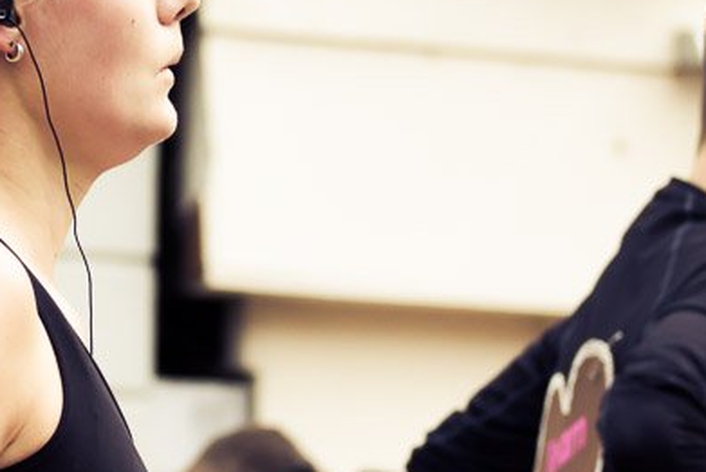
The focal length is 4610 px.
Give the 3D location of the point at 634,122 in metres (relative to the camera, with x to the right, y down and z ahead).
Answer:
(0.80, -0.32, 13.21)

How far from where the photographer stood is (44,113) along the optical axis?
12.5 ft

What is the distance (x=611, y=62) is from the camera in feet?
43.3

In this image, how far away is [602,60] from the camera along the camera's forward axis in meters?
13.2

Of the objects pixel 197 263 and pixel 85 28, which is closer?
pixel 85 28

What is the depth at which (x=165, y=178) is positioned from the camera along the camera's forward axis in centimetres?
1290

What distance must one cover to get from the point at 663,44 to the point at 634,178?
0.41 m

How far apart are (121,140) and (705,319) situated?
6.60 feet

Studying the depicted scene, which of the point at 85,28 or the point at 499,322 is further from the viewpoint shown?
the point at 499,322

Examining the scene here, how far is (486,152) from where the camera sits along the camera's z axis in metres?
13.0

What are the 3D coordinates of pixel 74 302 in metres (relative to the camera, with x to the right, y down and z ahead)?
(-0.77, 0.18, 12.73)

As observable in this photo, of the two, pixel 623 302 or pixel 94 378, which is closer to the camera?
pixel 94 378

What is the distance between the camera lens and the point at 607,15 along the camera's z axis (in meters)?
13.2

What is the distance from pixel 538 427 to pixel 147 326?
6.06m

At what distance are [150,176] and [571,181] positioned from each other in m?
1.24

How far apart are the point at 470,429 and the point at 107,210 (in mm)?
5959

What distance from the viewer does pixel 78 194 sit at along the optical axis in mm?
3953

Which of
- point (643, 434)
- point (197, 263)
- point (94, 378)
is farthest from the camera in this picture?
point (197, 263)

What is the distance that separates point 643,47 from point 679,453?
772 centimetres

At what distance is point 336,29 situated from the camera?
42.2ft

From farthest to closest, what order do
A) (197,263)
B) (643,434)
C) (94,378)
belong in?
(197,263), (643,434), (94,378)

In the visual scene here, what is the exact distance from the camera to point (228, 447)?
9.57m

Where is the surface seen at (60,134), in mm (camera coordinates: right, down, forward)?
(-244, -84, 3842)
